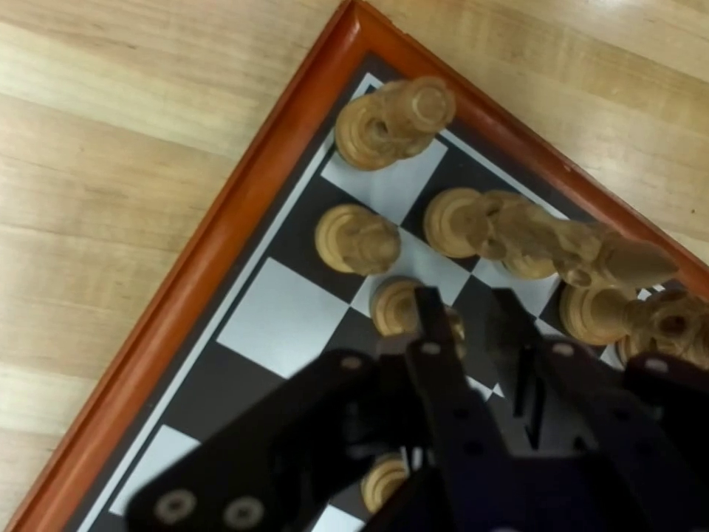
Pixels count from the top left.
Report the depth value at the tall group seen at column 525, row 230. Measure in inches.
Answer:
6.8 in.
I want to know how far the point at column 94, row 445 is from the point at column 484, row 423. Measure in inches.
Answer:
7.3 in.
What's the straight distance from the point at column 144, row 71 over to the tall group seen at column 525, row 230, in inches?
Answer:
6.5 in.
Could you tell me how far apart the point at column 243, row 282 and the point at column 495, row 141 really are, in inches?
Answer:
4.9 in.
